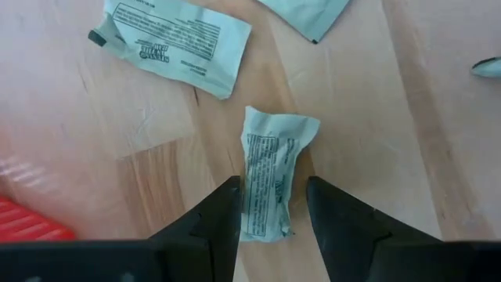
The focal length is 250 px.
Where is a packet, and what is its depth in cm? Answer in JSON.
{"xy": [277, 134], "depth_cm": 10.5}
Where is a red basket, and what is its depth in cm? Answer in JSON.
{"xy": [25, 226], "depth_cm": 10.6}
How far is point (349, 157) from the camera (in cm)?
10.7
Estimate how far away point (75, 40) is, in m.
0.11
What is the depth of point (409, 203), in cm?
10.8
